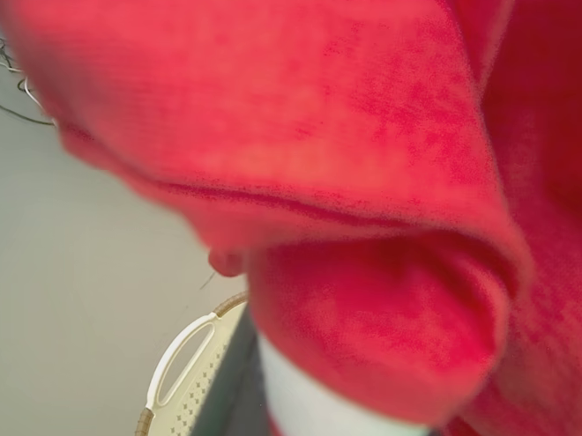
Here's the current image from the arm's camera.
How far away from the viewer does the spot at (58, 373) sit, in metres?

0.670

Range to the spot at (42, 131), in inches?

46.1

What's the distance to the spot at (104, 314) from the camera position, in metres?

0.731

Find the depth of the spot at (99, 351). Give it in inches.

26.9

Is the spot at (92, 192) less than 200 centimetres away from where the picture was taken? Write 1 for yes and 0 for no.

1

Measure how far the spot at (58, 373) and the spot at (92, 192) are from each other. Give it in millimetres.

421

